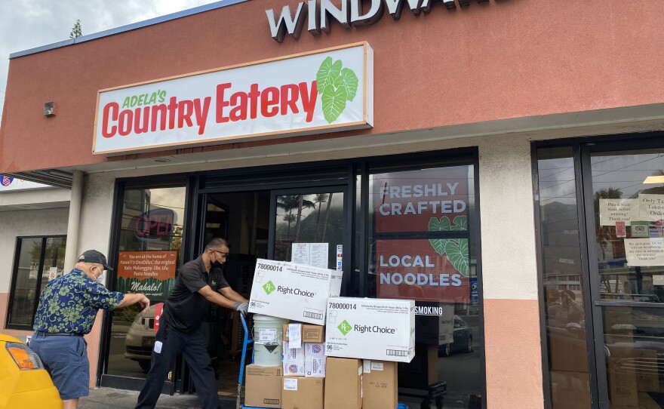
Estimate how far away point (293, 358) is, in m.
5.059
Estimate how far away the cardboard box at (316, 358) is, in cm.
501.6
